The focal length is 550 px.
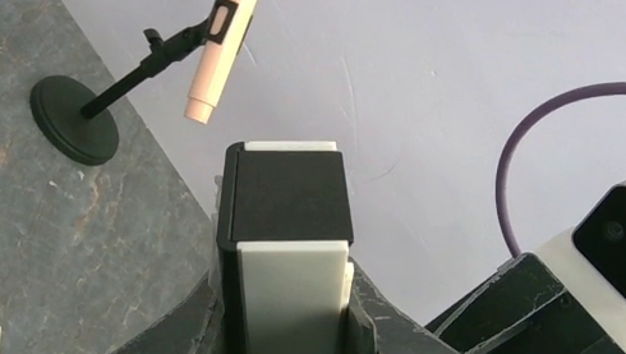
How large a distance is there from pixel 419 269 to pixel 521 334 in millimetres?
616

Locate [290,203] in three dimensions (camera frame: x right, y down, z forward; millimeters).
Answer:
(-4, 5, 94)

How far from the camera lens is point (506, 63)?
73.0 centimetres

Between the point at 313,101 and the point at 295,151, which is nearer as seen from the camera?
the point at 295,151

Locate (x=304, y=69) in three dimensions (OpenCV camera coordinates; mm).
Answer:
(-12, -150, 781)

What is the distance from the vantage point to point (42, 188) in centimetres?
54.4

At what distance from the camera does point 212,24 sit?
562 millimetres

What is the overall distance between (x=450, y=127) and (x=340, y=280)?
0.699 m

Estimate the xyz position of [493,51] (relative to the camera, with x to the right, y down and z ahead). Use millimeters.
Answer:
(235, -163, 729)

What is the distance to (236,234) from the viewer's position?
9.0 cm

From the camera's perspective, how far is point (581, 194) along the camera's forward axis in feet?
2.469

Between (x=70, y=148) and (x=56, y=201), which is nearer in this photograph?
(x=56, y=201)

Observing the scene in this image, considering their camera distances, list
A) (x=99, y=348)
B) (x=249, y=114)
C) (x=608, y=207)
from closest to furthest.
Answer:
1. (x=608, y=207)
2. (x=99, y=348)
3. (x=249, y=114)

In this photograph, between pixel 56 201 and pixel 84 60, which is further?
pixel 84 60

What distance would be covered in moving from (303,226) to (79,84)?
642mm

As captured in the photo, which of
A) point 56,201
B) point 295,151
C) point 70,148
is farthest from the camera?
point 70,148

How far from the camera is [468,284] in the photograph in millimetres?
811

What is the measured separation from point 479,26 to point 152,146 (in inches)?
18.35

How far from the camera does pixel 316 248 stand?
8.9 cm

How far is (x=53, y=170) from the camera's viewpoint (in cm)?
56.9

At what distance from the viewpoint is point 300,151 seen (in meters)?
0.104

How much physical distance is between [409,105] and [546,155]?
19.4 centimetres

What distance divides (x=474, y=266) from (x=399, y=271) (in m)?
0.109
